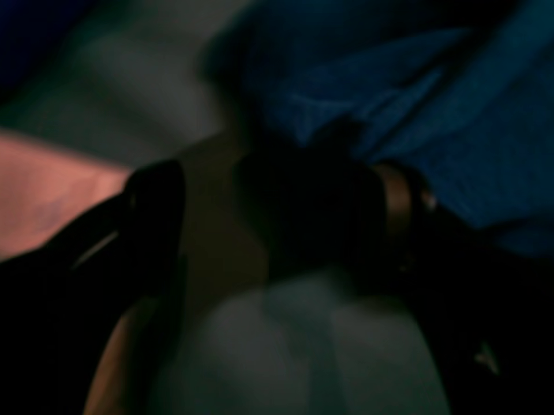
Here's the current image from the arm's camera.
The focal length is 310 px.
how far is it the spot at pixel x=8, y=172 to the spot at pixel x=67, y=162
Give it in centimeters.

3.6cm

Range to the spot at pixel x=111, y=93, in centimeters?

17.6cm

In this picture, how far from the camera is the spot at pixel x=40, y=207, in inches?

6.9in

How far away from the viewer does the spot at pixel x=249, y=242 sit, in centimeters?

16.8cm

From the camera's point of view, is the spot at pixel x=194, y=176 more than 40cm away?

no

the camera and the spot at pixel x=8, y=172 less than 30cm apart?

yes

